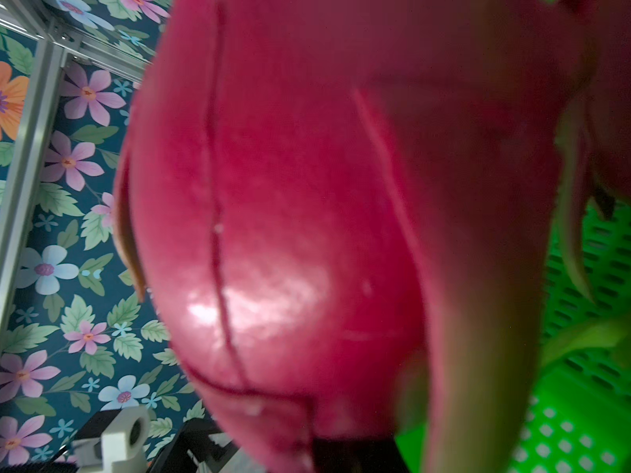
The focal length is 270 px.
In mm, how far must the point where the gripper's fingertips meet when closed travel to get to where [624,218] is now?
157

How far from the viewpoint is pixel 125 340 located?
23.98 inches

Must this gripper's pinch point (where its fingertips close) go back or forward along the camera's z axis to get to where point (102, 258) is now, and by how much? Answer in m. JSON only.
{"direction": "forward", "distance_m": 0.467}

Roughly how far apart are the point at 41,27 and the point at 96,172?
21.2 cm

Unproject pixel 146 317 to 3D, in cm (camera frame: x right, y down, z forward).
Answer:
(-37.4, 16.9, 61.9)

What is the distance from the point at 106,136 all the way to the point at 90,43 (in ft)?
0.47

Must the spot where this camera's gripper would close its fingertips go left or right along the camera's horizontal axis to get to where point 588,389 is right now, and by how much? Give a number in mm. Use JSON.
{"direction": "right", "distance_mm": 129}

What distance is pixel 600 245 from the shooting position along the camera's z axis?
0.421 feet

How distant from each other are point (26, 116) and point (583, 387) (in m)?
0.73

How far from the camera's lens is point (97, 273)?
0.56 meters

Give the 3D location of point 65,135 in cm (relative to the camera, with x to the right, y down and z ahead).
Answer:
(-45.3, -17.2, 50.5)

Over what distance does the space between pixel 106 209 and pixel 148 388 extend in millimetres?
396

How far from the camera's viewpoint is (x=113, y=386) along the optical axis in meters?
0.62

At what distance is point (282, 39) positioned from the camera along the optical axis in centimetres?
5.1

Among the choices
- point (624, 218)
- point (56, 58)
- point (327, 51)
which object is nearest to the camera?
point (327, 51)

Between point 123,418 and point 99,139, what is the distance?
1.569 ft

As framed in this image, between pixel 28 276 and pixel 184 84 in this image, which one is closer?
pixel 184 84

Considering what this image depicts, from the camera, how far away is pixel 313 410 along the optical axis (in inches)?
2.45

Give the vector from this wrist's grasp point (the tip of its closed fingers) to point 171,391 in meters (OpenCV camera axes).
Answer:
(-0.356, 0.306, 0.582)

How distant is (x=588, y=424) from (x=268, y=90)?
7.54 inches

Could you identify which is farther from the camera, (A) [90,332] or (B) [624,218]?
(A) [90,332]

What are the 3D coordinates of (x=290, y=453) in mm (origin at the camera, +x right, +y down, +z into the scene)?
(-6, 47, 64)

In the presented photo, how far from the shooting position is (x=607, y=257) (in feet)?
0.41

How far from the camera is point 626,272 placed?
0.12 metres

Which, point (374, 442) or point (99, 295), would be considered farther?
point (99, 295)

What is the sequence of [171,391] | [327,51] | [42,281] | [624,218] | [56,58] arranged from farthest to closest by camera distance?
[171,391] > [42,281] > [56,58] > [624,218] > [327,51]

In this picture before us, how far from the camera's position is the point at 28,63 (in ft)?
1.57
